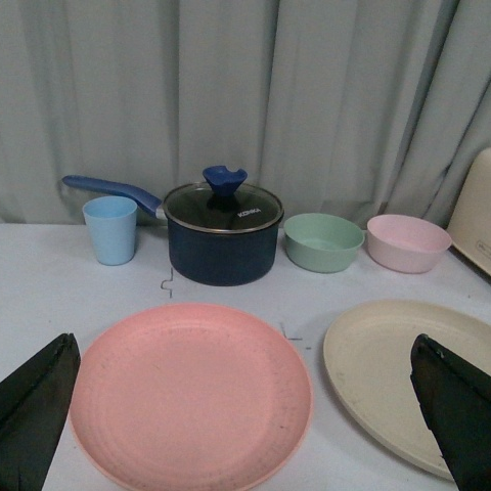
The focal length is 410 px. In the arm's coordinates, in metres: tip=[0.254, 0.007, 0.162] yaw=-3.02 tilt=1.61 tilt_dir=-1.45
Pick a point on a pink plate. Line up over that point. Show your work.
Pink plate: pixel (191, 393)
Going straight down, the gripper lands: below the image
Gap right in the image ≈ -0.005 m
Gap up in the image ≈ 0.214 m
Image right, in the arm's axes = (cos(yaw), sin(yaw)) = (cos(-3.02), sin(-3.02)) = (-0.993, -0.121)
Image up, in the arm's axes = (-sin(yaw), cos(yaw)) = (0.121, -0.993)
Move = gap right × image right + gap up × image up = -0.005 × (-0.993, -0.121) + 0.214 × (0.121, -0.993) = (0.031, -0.212) m
Goal = tip + move = (0.254, 0.007) + (0.031, -0.212) = (0.285, -0.205) m
Length of the move = √(0.031² + (-0.212)²) = 0.214 m
Lined up before moving (within 0.02 m)? 0.214 ≥ 0.02, so no
